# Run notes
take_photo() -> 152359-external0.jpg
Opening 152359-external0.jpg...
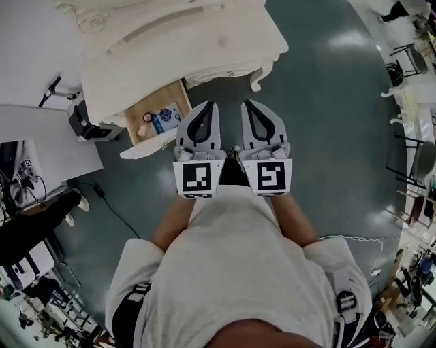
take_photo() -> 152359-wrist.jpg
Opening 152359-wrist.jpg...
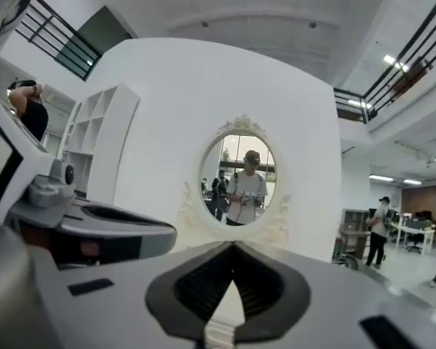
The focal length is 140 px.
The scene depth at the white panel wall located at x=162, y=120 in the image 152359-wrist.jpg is one hundred three centimetres.
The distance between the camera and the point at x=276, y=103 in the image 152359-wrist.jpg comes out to seventy-seven centimetres.
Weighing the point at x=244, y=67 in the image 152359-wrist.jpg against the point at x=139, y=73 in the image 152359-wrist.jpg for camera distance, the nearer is the point at x=244, y=67 in the image 152359-wrist.jpg.
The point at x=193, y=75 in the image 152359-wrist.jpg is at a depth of one hundred centimetres.
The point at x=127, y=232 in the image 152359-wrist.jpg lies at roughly nine centimetres from the camera.
